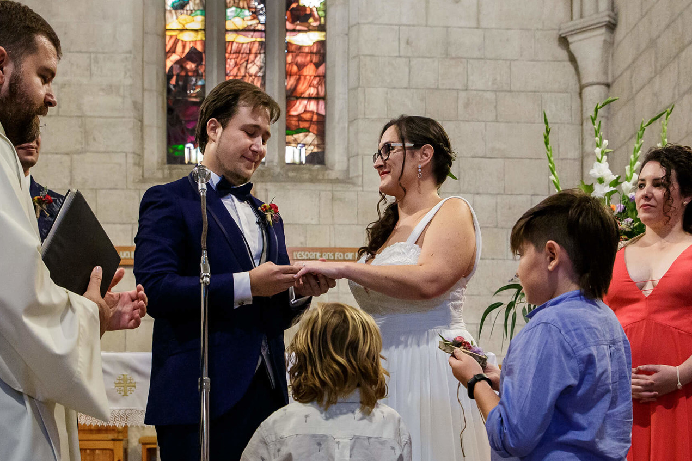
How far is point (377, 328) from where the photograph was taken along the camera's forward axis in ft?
8.31

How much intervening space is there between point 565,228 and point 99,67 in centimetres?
736

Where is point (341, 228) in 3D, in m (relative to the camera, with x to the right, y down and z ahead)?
(-0.04, -0.01, 8.84)

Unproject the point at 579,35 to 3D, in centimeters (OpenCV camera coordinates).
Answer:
(214, -179, 878)

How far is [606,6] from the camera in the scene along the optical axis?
863 cm

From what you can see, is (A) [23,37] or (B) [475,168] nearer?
(A) [23,37]

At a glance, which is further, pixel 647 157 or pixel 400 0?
pixel 400 0

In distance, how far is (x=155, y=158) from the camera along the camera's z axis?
914cm

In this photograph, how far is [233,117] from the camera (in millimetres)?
2745

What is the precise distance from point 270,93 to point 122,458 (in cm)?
367

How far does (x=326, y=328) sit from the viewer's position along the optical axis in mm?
2452

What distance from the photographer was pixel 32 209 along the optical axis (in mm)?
2061

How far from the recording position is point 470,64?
8.91 m

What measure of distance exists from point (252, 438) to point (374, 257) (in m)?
0.89

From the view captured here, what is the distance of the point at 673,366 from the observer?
3.05 metres

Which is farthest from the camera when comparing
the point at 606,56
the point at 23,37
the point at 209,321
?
the point at 606,56

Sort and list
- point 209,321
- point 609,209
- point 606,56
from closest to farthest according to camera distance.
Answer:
point 209,321
point 609,209
point 606,56

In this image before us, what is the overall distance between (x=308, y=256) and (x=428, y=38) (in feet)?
7.58

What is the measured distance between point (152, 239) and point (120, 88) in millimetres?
6586

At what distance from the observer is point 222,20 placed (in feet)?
31.0

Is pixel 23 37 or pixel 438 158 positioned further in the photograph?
pixel 438 158

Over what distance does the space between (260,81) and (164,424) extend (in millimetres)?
7220

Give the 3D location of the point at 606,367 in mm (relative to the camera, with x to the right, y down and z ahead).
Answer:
(566, 297, 2073)
